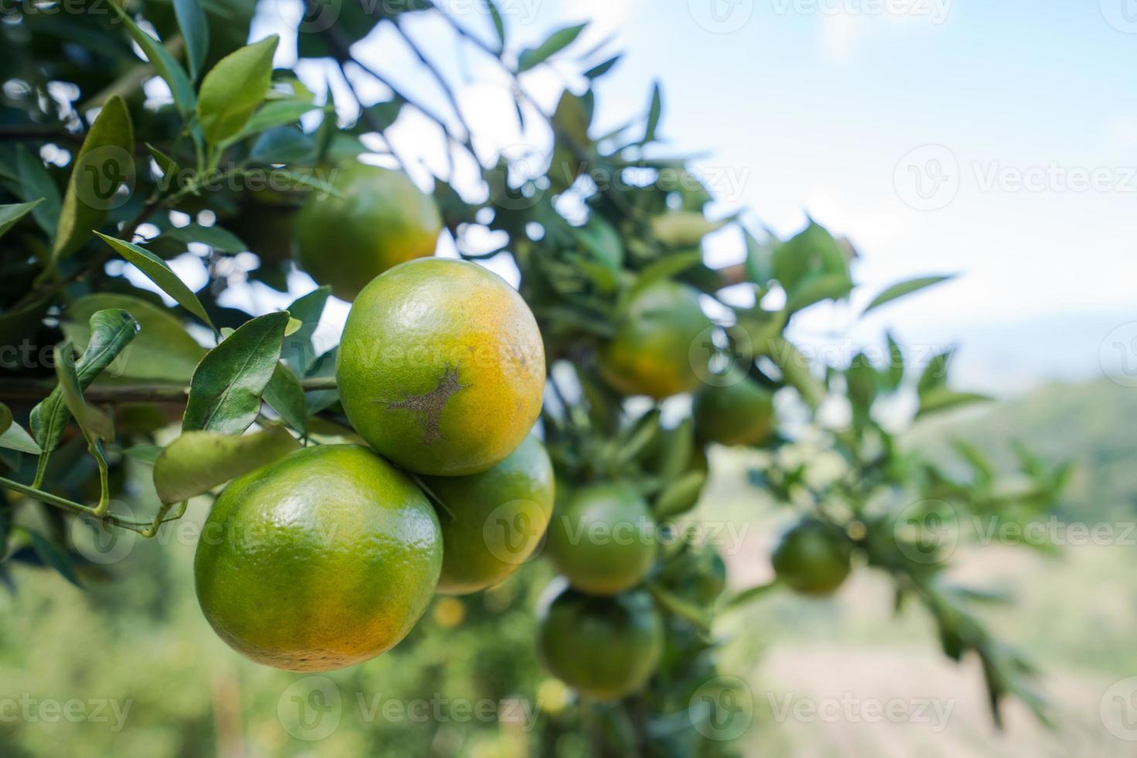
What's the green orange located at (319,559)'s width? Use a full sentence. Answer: The green orange located at (319,559) has a width of 0.068 m.
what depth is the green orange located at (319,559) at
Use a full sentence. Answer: The photo places the green orange located at (319,559) at a depth of 0.248 m.
